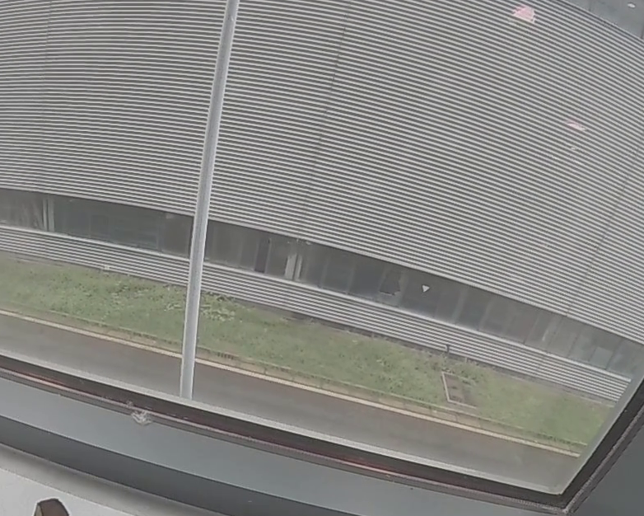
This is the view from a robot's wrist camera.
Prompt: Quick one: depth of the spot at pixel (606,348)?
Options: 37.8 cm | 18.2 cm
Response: 37.8 cm

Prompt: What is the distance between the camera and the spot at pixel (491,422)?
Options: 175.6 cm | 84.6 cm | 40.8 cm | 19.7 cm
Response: 40.8 cm

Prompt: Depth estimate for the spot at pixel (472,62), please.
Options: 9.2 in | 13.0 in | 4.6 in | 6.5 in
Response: 13.0 in

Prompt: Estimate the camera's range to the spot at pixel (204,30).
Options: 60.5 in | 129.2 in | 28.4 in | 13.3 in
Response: 13.3 in

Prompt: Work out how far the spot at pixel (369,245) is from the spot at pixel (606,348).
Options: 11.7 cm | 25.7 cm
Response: 25.7 cm

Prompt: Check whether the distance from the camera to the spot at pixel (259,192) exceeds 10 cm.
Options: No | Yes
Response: Yes

